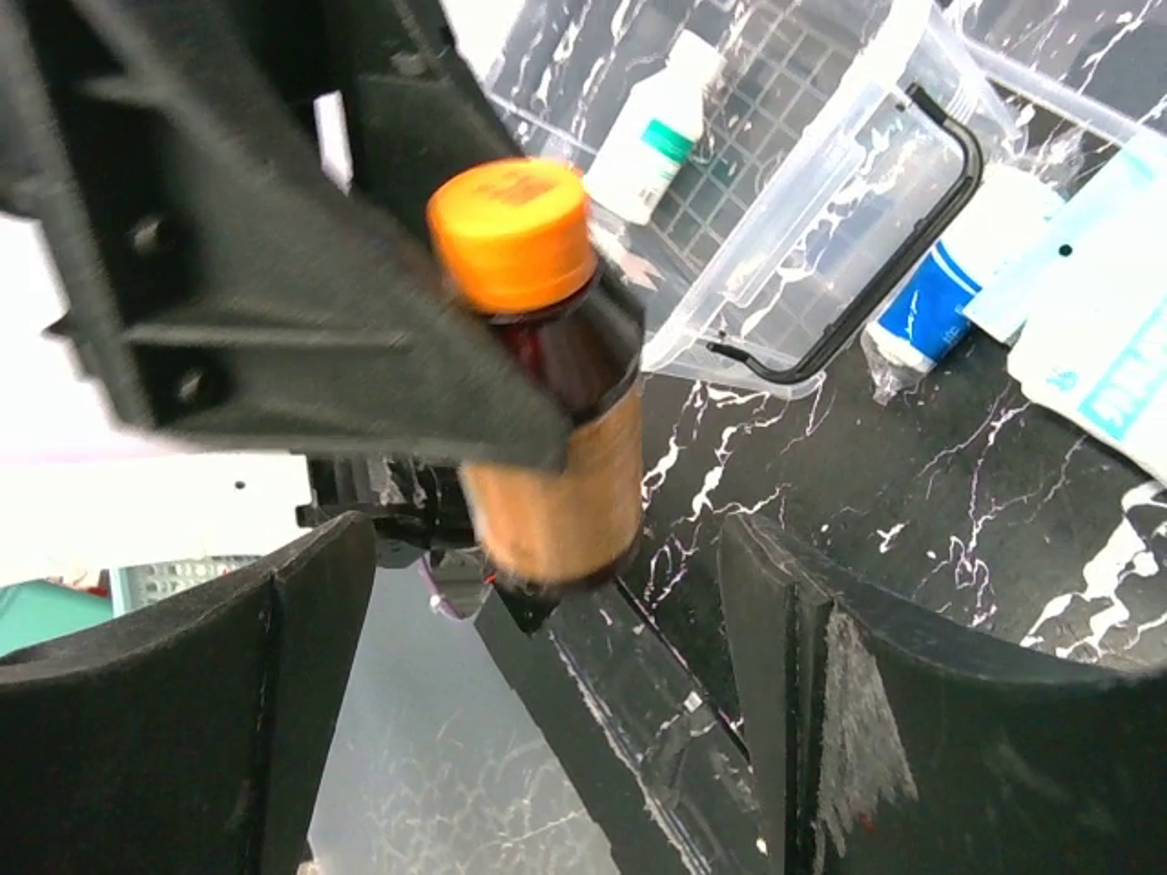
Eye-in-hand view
the white bottle @ 650,141 measured width ... 1.7 inches
estimated depth of the brown red-capped bottle @ 507,219 ... 4.7 inches
the white bottle @ 650,141 distance to camera ... 15.6 inches
estimated 3D distance, the white bottle @ 650,141 to the brown red-capped bottle @ 507,219 ... 12.2 inches
